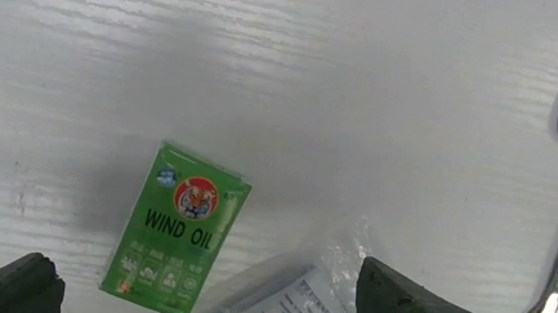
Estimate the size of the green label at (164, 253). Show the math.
Actual size ≈ 5.6 cm
Edge pixels: (140, 305), (208, 163)
Size in pixels = √((208 - 140)² + (305 - 163)²) = 157 px
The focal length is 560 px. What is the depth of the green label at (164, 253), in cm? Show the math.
Depth = focal length · actual size / size in pixels = 560 · 5.6 / 157 = 20.0 cm
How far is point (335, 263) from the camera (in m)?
0.22
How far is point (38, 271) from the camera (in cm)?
13.1
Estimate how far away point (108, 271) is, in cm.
19.6
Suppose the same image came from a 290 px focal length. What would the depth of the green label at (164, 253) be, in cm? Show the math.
Depth = focal length · actual size / size in pixels = 290 · 5.6 / 157 = 10.3 cm
